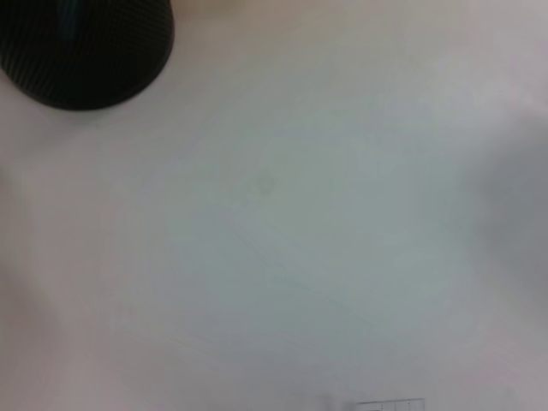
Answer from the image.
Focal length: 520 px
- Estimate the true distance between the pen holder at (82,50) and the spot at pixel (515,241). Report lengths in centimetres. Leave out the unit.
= 18.8
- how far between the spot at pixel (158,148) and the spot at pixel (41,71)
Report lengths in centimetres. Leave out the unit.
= 5.3
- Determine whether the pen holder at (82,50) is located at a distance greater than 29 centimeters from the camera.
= no
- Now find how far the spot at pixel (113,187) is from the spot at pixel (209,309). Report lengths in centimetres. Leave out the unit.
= 6.5
